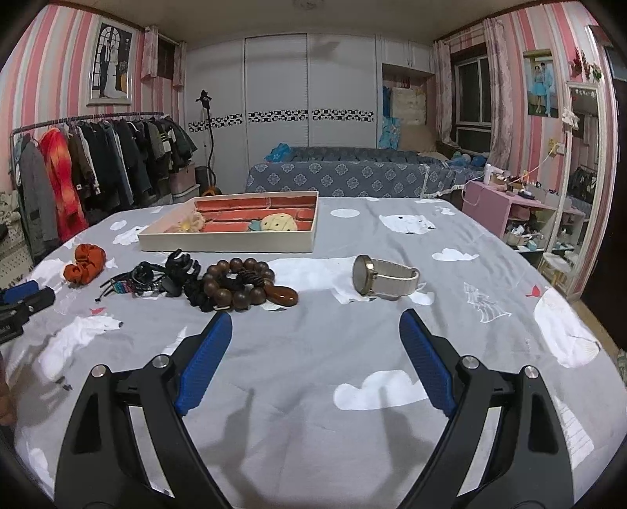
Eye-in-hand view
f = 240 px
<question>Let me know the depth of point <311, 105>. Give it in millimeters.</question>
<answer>3067</answer>
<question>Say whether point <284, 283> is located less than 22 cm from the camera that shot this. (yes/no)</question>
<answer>No.</answer>
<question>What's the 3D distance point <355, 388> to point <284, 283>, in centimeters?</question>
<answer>16.2</answer>
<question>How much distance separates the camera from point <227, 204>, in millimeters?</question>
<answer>576</answer>
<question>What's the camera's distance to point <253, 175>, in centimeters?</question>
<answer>155.5</answer>
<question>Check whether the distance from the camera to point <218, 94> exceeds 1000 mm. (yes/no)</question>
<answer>Yes.</answer>
